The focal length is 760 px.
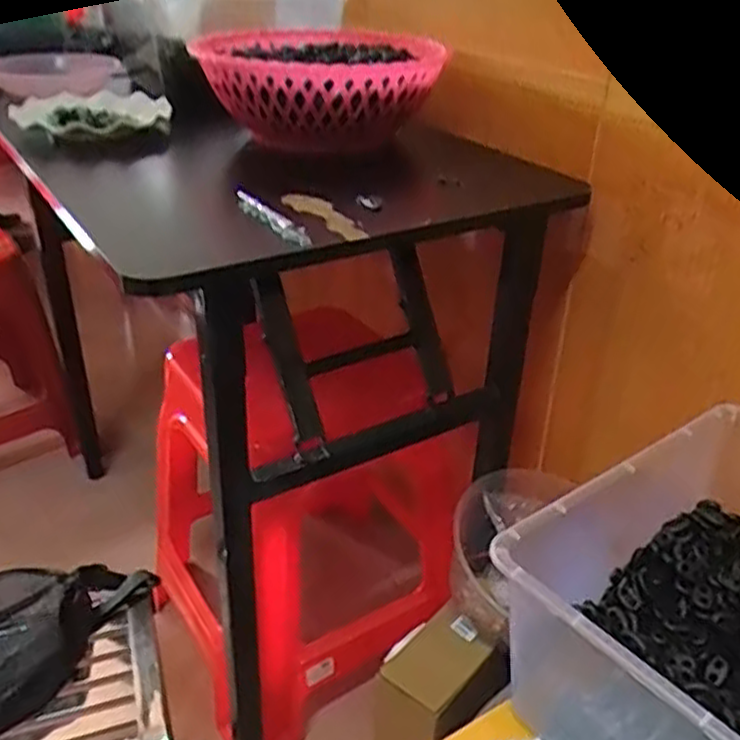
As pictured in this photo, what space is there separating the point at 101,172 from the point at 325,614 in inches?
31.81

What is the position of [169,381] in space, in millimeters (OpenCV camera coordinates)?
(-299, 17, 1133)

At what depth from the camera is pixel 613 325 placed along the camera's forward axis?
2.890 feet

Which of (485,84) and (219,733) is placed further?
(219,733)

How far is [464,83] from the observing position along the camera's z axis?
92.5 centimetres

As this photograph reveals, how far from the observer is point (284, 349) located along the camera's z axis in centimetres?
77.3

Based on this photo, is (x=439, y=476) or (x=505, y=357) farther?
(x=439, y=476)

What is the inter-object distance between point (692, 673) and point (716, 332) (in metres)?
0.375

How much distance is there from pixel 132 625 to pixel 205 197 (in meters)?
0.658

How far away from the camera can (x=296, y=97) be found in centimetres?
82.3

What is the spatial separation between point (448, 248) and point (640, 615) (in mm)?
591

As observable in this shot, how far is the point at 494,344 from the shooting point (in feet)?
2.893

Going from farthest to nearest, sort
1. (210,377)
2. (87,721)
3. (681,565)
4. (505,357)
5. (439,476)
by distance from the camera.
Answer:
(439,476) → (505,357) → (87,721) → (210,377) → (681,565)

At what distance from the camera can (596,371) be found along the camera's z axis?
91.8 centimetres

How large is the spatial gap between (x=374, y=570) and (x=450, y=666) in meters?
0.478

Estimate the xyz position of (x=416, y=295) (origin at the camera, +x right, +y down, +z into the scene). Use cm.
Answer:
(5.1, -8.1, 83.1)

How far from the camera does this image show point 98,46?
1.601 metres

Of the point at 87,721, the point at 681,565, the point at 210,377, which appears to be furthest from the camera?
the point at 87,721

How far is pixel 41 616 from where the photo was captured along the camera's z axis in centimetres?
81.9

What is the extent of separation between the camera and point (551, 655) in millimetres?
528

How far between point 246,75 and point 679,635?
2.237 feet

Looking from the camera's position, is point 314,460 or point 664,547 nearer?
point 664,547

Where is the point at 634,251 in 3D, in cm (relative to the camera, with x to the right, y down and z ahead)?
(29.0, -13.0, 83.3)
